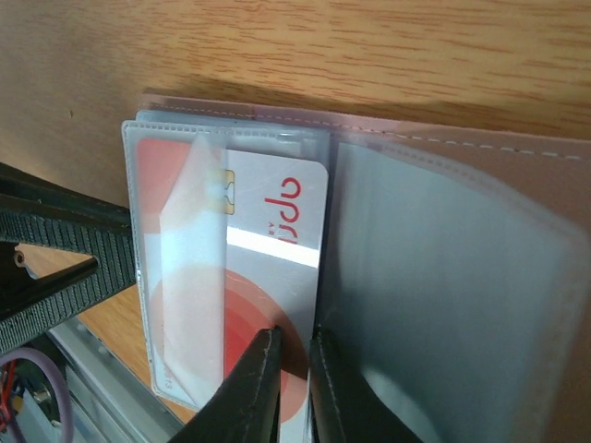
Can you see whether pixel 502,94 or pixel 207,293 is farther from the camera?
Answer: Farther: pixel 207,293
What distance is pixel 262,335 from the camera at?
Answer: About 8.7 cm from the camera.
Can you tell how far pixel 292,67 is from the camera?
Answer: Pixel 292,67 sits about 9.0 cm away.
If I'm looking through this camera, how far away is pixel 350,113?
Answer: 8.3 cm.
